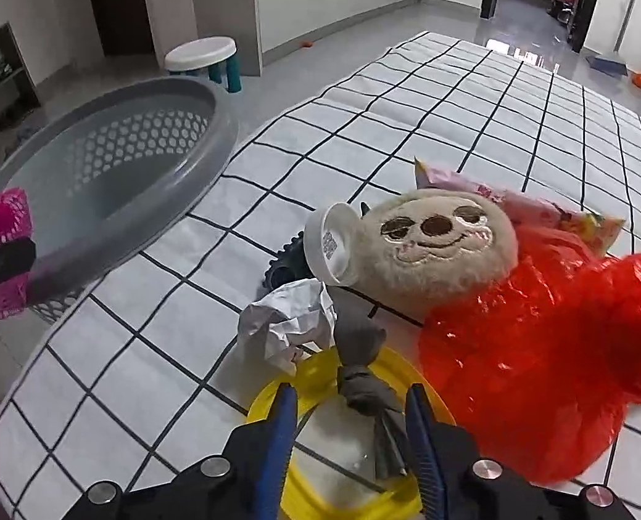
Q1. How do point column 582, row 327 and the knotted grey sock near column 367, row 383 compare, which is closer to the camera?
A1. Point column 582, row 327

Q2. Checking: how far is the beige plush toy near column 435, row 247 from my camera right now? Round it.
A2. ~15 cm

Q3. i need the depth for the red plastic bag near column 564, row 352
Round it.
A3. ~10 cm

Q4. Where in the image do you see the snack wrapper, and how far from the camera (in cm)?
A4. column 561, row 215, 17 cm

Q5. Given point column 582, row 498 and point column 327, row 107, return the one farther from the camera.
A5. Point column 327, row 107

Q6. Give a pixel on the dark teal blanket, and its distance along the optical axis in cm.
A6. I can't spot any dark teal blanket.

